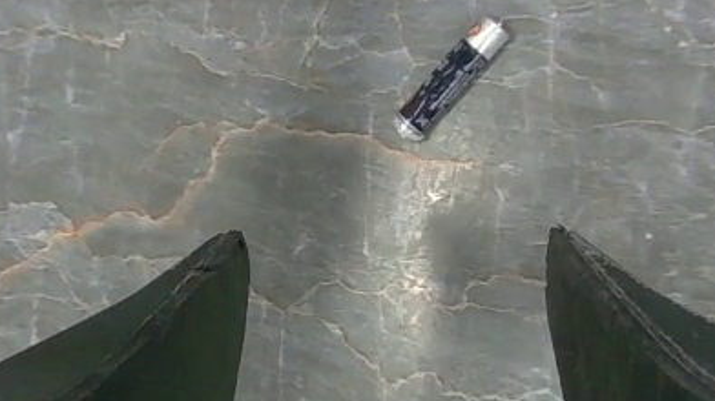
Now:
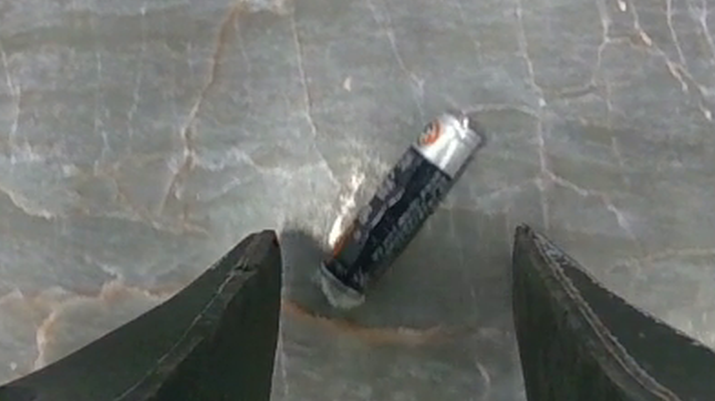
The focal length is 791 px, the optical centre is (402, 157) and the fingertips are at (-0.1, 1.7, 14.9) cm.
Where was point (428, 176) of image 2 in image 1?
[471, 57]
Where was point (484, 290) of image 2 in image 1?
[503, 139]
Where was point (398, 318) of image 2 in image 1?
[446, 153]
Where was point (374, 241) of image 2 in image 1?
[433, 97]
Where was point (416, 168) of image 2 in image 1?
[464, 51]
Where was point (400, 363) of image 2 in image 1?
[444, 183]
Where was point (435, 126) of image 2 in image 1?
[478, 25]
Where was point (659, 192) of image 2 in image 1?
[629, 80]
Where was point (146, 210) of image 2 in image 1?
[287, 74]
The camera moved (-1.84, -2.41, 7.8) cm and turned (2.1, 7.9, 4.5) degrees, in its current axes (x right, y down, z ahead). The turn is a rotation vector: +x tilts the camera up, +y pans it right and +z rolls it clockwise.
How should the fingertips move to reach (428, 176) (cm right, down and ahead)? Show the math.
In image 1: (471, 57)
Lens distortion: small
With the camera's turn undone = (471, 57) rotated by (-2.1, -7.9, -4.5) degrees = (355, 86)
Parallax in y = 86 − 176 = -90 px
Pixels from centre = 86 − 157 = -71 px
Depth = (focal length × move down − pixels from centre × move ahead) ÷ parallax = (791 × (-2.41) − (-71) × 7.8) ÷ (-90) = (-1906.31 − (-553.8)) ÷ (-90) = -1352.51 ÷ (-90) = 15.0 cm
Right of the camera = (x − centre x) × depth ÷ focal length = (428 − 402) × 15.0 ÷ 791 = 0.5 cm
Down from the camera = (y − centre y) × depth ÷ focal length = (176 − 157) × 15.0 ÷ 791 = 0.4 cm
From the fingertips = (right, down, depth) − fingertips = (0.5, 0.4, 15.0) − (-0.1, 1.7, 14.9) = (0.6, -1.3, 0.1) cm
Between the fingers? maybe
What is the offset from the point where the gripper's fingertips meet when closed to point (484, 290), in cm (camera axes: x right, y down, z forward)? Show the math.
In image 1: (503, 139)
Lens distortion: small
With the camera's turn undone = (503, 139) rotated by (-2.1, -7.9, -4.5) degrees = (393, 164)
Parallax in y = 164 − 290 = -126 px
Pixels from centre = 164 − 157 = 7 px
Depth = (focal length × move down − pixels from centre × move ahead) ÷ parallax = (791 × (-2.41) − 7 × 7.8) ÷ (-126) = (-1906.31 − 54.6) ÷ (-126) = -1960.91 ÷ (-126) = 15.6 cm
Right of the camera = (x − centre x) × depth ÷ focal length = (484 − 402) × 15.6 ÷ 791 = 1.6 cm
Down from the camera = (y − centre y) × depth ÷ focal length = (290 − 157) × 15.6 ÷ 791 = 2.6 cm
From the fingertips = (right, down, depth) − fingertips = (1.6, 2.6, 15.6) − (-0.1, 1.7, 14.9) = (1.7, 0.9, 0.7) cm
Between the fingers? maybe
